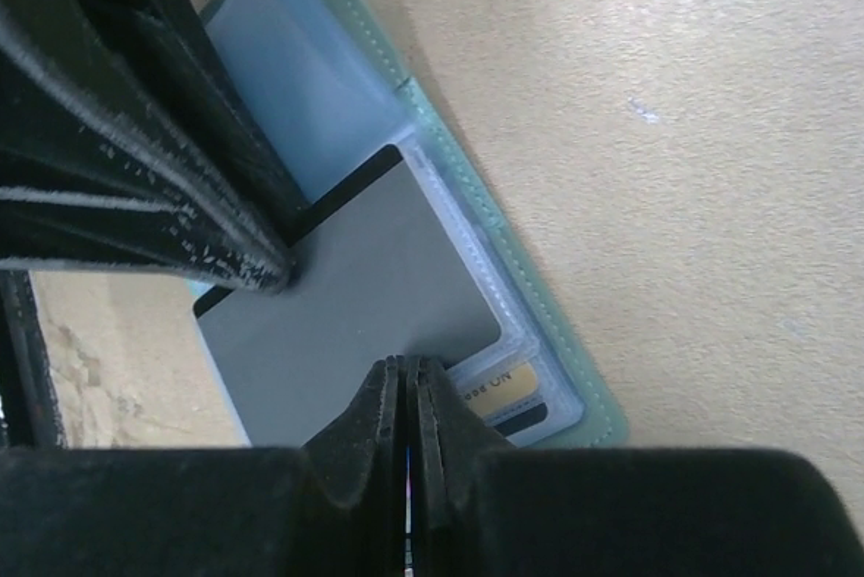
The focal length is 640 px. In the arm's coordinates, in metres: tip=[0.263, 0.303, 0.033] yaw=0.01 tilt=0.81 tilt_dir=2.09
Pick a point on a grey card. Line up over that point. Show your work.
Grey card: at (382, 298)
Where the gripper would land: (450, 363)
Gap right in the picture: about -0.015 m
Gap up in the picture: about 0.018 m
Picture right, in the arm's axes = (cos(yaw), sin(yaw)) = (cos(0.01), sin(0.01)) = (1.000, 0.010)
Picture up, in the arm's axes = (-sin(yaw), cos(yaw)) = (-0.010, 1.000)
Move = gap right * picture right + gap up * picture up = -0.015 * (1.000, 0.010) + 0.018 * (-0.010, 1.000) = (-0.015, 0.018) m
Goal = tip + move = (0.263, 0.303) + (-0.015, 0.018) = (0.248, 0.321) m
Distance to move = sqrt((-0.015)^2 + 0.018^2) = 0.023 m
Lined up before the move (within 0.02 m)? 0.023 >= 0.02, so no
